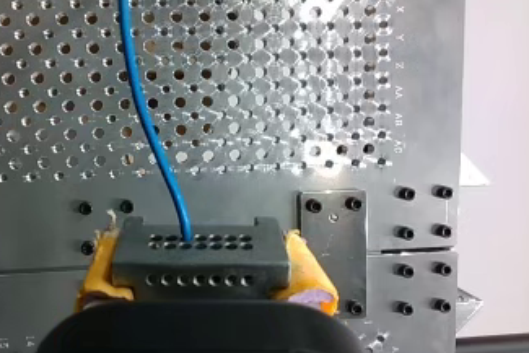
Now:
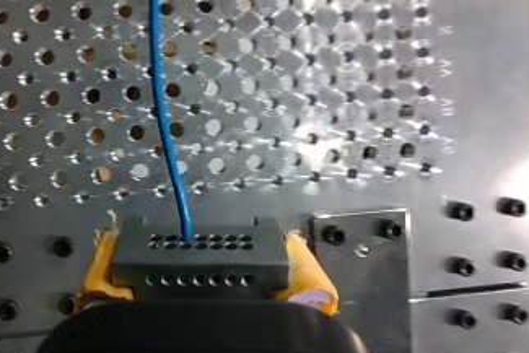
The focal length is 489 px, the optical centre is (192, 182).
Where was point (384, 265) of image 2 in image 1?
[349, 229]
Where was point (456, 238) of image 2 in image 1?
[401, 212]
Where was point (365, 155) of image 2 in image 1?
[339, 151]
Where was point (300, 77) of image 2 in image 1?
[295, 95]
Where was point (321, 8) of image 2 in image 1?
[312, 48]
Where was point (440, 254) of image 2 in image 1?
[389, 223]
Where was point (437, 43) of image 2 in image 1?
[392, 74]
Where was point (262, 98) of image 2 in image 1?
[269, 109]
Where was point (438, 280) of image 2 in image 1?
[387, 242]
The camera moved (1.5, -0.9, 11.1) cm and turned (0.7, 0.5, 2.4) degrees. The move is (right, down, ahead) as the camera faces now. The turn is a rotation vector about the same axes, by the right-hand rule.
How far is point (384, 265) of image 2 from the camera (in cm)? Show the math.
In image 1: (349, 229)
Lens distortion: small
Without the rotation = (349, 229) rotated by (-0.7, -0.5, -2.4) degrees = (346, 228)
Parallax in x = 346 - 384 = -38 px
Pixels from centre = 346 - 192 = 154 px
Depth = (focal length · move right - pixels from centre · move ahead) / parallax = (489 · 1.5 - 154 · 11.1) / (-38) = (733.5 - 1709.4) / (-38) = -975.9 / (-38) = 25.7 cm
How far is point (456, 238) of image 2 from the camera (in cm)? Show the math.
In image 1: (401, 212)
Lens distortion: small
Without the rotation = (401, 212) rotated by (-0.7, -0.5, -2.4) degrees = (397, 209)
Parallax in x = 397 - 456 = -59 px
Pixels from centre = 397 - 192 = 205 px
Depth = (focal length · move right - pixels from centre · move ahead) / parallax = (489 · 1.5 - 205 · 11.1) / (-59) = (733.5 - 2275.5) / (-59) = -1542 / (-59) = 26.1 cm
